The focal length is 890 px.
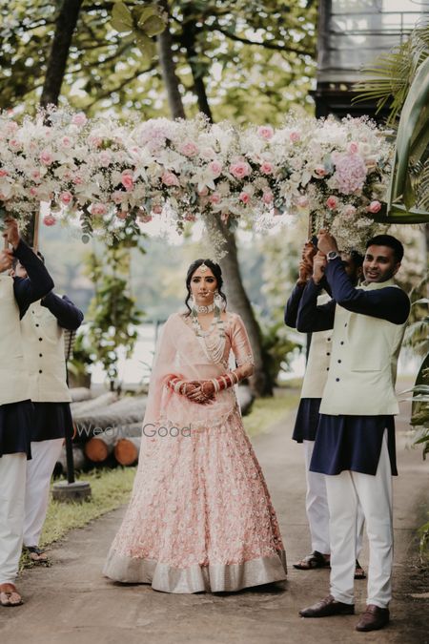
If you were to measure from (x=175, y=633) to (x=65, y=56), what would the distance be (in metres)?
6.38

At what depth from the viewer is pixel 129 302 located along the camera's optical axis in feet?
46.0

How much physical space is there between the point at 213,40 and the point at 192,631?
35.0 ft

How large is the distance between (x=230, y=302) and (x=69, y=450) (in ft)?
25.8

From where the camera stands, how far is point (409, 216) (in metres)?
4.96

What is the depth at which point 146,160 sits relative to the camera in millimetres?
5242

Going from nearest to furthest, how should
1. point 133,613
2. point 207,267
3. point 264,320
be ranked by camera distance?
point 133,613 → point 207,267 → point 264,320

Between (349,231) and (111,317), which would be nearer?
(349,231)

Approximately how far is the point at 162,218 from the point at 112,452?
462 cm

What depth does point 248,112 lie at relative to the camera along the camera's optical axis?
15.7 metres

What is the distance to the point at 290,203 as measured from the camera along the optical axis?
5.36m

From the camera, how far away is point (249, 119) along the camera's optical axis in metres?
15.8

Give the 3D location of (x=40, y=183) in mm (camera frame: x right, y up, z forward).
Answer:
(-1023, 813, 5238)

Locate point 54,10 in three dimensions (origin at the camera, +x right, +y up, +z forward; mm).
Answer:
(-1827, 3566, 10195)

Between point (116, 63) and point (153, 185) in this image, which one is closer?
point (153, 185)

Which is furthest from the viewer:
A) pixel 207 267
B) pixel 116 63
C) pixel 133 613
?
pixel 116 63

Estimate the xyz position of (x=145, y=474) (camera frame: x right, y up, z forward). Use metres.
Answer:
(-0.44, -0.98, 5.71)

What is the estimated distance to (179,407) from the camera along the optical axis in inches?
227

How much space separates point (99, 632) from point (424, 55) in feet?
12.2

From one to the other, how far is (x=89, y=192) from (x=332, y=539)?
2.43 m

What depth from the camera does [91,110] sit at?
48.3 feet

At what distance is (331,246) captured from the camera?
17.0ft

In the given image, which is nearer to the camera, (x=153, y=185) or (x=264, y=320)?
(x=153, y=185)
